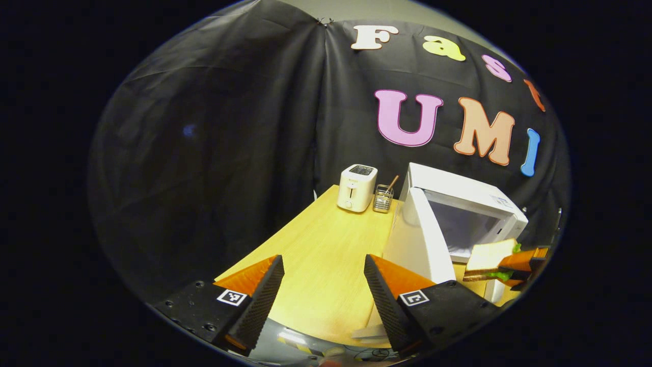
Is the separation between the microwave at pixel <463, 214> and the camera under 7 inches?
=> No
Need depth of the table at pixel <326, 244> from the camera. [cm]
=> 46.4 centimeters
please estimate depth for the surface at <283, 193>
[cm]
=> 81.1 centimeters
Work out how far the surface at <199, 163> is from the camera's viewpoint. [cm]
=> 37.1 centimeters
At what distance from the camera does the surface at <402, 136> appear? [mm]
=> 692 millimeters
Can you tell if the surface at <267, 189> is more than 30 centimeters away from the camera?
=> Yes
